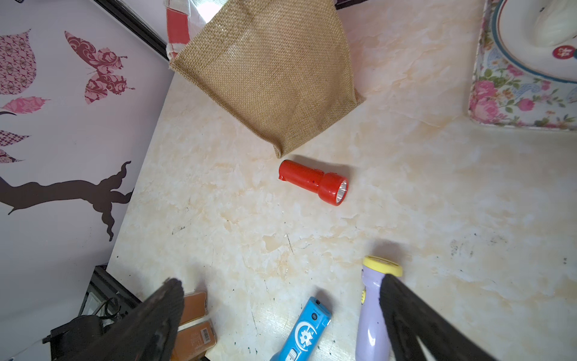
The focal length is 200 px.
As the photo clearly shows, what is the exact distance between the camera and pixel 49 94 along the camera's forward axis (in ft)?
1.744

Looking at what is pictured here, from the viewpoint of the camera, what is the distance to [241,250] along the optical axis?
402 mm

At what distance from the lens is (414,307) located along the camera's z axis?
0.243 ft

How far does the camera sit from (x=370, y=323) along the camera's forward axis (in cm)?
24.4

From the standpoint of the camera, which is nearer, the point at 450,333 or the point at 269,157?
the point at 450,333

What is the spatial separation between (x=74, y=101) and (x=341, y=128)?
0.737 meters

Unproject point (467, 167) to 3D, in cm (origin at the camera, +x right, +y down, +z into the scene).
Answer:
(24.9, -0.8, 26.8)

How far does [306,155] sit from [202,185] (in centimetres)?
27.9

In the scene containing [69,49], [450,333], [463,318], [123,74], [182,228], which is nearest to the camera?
[450,333]

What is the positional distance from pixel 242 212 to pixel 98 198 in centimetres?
54.2

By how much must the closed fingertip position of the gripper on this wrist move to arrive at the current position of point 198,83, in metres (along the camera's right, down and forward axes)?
(-0.098, -0.149, 0.143)

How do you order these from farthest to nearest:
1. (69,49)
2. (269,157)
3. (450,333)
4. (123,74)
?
(123,74)
(69,49)
(269,157)
(450,333)

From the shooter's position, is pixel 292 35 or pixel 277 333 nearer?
pixel 292 35

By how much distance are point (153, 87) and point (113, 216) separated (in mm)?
442

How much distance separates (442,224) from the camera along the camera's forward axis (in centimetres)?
26.5

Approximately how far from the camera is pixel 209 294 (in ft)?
1.349

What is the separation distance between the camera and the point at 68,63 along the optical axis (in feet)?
1.827

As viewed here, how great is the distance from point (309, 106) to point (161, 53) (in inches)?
27.79

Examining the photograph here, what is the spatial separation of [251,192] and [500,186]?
382 mm

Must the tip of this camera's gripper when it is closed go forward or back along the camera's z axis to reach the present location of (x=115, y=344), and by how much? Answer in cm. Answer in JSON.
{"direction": "back", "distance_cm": 3.6}

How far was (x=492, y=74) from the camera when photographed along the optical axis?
279mm

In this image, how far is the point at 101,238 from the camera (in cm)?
65.3

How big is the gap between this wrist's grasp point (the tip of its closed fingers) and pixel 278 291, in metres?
0.285

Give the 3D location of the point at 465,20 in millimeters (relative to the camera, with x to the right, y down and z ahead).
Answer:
(291, -224, 317)

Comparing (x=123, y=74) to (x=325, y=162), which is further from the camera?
(x=123, y=74)

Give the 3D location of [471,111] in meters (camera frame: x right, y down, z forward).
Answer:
(0.265, -0.080, 0.281)

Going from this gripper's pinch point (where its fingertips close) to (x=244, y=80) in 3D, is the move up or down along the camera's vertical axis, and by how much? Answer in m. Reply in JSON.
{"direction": "up", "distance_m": 0.161}
